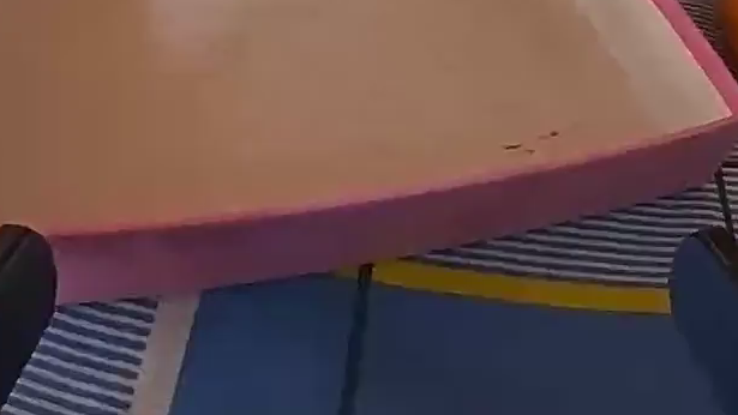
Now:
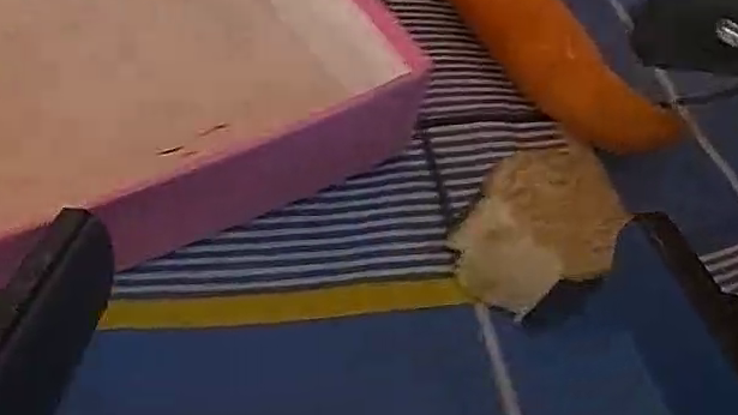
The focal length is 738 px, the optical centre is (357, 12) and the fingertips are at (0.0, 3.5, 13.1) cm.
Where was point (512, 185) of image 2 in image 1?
out of view
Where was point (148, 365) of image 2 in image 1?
[486, 330]
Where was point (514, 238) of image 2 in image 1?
out of view
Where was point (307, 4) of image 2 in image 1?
[634, 39]
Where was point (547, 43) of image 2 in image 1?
out of view
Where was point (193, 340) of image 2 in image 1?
[525, 313]
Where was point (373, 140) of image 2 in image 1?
[688, 169]
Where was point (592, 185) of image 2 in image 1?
out of view
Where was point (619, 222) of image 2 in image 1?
out of view
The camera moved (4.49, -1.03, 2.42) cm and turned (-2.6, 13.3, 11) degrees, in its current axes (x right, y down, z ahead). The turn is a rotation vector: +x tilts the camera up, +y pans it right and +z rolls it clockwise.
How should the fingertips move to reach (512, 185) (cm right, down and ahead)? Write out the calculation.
Same point in image 1: out of view, so can't triangulate
Estimated depth ≈ 14.3 cm
Right of the camera ≈ 3.1 cm
Down from the camera ≈ 3.5 cm
From the fingertips = (right, down, depth) - fingertips = (3.1, 3.5, 14.3) - (0.0, 3.5, 13.1) = (3.1, 0.0, 1.2) cm
Is that point where the fingertips would close? maybe
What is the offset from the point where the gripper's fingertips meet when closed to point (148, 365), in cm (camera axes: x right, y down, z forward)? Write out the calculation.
Same point in image 1: (486, 330)
Lens distortion: too large to triangulate
Estimated depth ≈ 12.7 cm
Right of the camera ≈ -4.1 cm
Down from the camera ≈ 6.8 cm
From the fingertips = (right, down, depth) - fingertips = (-4.1, 6.8, 12.7) - (0.0, 3.5, 13.1) = (-4.1, 3.3, -0.4) cm
Is that point where the fingertips would close? no
